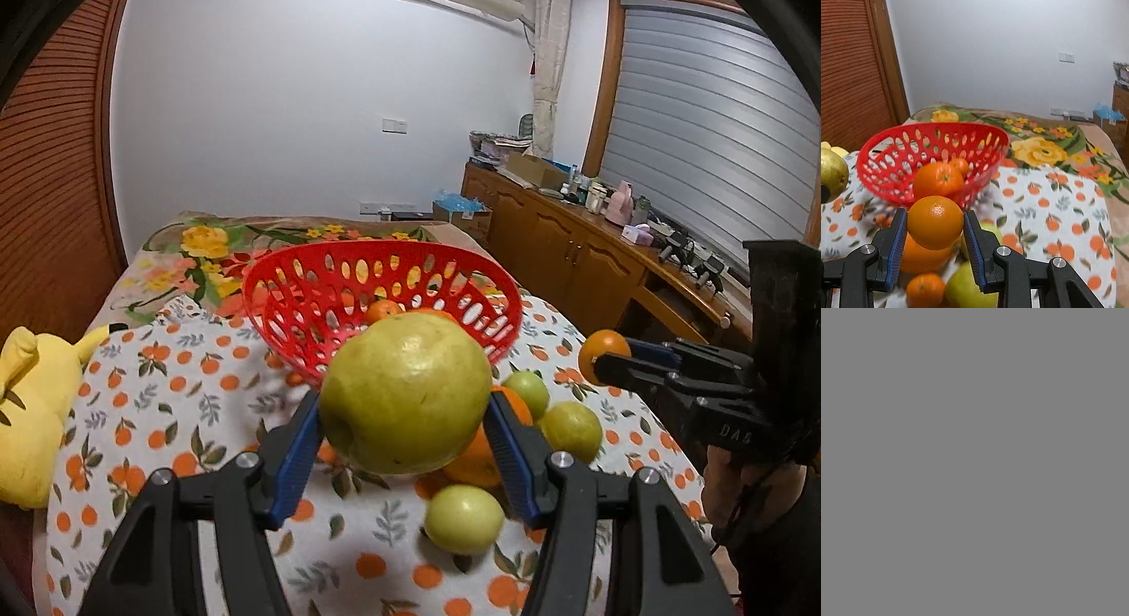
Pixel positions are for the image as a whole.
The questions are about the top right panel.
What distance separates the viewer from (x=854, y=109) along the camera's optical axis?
0.979 m

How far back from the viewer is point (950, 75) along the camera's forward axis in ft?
6.902

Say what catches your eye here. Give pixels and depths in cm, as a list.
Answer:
- bright orange (935, 223): 10.3 cm

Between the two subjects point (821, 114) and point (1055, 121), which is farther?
point (1055, 121)

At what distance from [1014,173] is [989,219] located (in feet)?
0.415

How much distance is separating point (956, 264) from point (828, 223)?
25.6 cm

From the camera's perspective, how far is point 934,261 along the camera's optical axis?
0.175 m

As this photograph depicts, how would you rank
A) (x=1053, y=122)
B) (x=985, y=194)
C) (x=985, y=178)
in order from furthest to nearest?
(x=1053, y=122) → (x=985, y=194) → (x=985, y=178)

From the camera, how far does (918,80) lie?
7.304 feet

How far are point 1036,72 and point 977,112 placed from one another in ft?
3.169

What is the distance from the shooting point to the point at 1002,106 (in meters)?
2.172

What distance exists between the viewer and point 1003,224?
27.0cm

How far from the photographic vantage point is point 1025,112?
2129 millimetres

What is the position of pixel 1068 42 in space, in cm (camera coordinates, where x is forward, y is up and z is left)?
(155.5, 114.0, -103.8)

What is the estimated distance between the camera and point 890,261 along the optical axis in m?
0.065

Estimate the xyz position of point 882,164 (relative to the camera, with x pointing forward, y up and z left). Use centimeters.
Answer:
(37.2, -2.2, 19.6)

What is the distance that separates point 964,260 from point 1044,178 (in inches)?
8.62

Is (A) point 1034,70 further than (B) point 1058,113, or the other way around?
(B) point 1058,113
